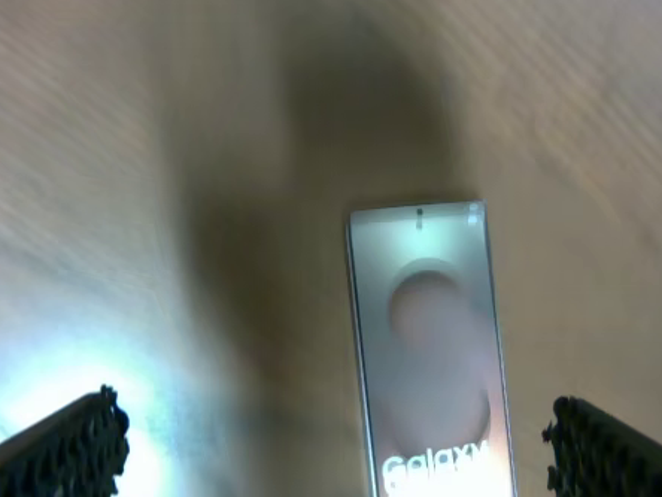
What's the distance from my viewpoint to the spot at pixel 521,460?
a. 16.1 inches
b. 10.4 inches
b
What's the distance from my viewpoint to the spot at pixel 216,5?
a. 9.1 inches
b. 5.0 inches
a
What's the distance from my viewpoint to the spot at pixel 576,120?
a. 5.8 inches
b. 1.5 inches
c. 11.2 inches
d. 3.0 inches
c
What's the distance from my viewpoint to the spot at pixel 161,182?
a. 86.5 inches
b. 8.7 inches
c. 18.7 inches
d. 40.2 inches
b
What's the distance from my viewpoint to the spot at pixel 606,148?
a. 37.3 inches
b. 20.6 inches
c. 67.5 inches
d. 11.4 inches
d
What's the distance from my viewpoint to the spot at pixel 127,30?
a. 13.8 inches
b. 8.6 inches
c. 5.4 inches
b
